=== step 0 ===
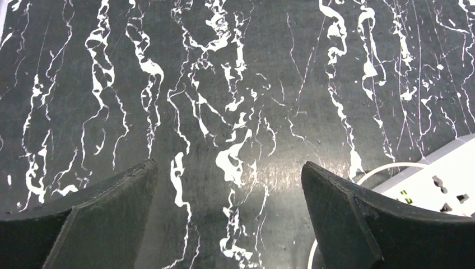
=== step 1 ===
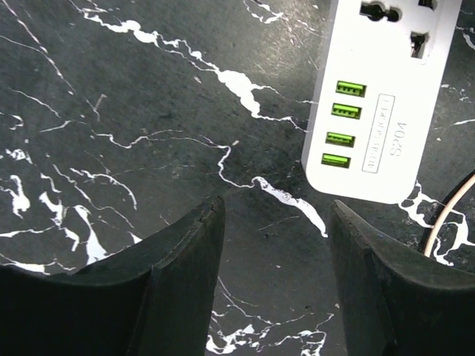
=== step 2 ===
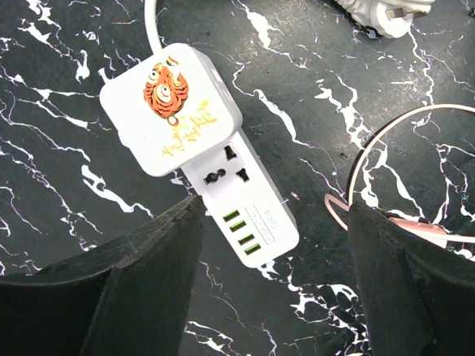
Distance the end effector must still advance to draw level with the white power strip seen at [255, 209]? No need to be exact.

2 in.

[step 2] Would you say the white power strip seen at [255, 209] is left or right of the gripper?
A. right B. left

B

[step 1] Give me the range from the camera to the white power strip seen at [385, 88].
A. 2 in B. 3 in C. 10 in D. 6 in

D

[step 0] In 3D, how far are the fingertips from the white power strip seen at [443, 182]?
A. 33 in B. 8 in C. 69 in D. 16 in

B

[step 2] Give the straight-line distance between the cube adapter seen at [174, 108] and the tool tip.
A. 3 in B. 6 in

A

